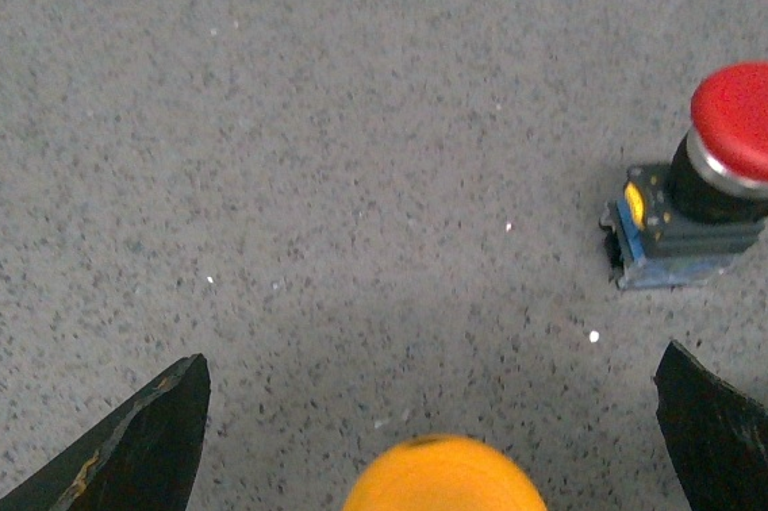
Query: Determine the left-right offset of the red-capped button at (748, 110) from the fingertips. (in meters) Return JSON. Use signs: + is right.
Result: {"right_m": 0.081}
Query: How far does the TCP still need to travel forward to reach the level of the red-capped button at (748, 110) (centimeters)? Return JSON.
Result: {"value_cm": 5.1}
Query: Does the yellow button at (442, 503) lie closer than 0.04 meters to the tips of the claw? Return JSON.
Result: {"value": true}
